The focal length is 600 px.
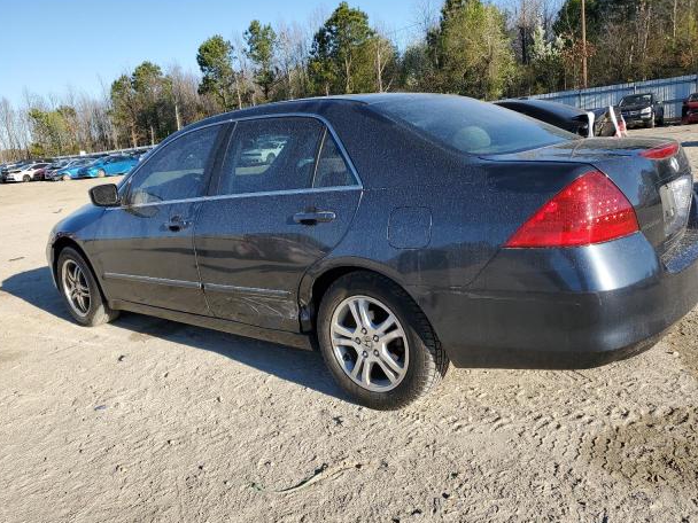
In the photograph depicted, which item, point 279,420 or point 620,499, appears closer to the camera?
point 620,499

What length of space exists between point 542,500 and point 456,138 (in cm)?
163

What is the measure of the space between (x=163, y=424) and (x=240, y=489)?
2.75ft

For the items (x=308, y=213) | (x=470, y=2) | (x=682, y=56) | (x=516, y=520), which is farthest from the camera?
(x=470, y=2)

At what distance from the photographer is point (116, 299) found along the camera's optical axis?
468cm

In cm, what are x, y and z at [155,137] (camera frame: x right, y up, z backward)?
(-2355, 1517, -7353)

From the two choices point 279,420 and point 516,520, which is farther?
point 279,420

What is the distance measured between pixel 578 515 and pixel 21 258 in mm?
8779

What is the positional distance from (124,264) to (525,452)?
310 centimetres

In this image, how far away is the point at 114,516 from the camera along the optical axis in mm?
2498

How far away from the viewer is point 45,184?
38.1 metres

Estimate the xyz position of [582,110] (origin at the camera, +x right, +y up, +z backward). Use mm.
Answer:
(2578, 1666, -6644)

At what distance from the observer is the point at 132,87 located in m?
72.6

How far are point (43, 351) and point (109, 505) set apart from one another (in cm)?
246

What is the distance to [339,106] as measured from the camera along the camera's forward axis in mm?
3208

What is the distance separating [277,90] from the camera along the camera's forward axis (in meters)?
59.9

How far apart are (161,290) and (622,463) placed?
2992 mm

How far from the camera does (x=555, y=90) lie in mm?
44051

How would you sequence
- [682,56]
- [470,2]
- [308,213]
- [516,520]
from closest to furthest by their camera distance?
[516,520] → [308,213] → [682,56] → [470,2]

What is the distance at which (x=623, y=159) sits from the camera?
2512 millimetres

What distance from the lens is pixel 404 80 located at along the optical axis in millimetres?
49489

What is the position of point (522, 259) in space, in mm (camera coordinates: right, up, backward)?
(698, 7, -2419)

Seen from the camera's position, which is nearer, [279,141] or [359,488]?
[359,488]
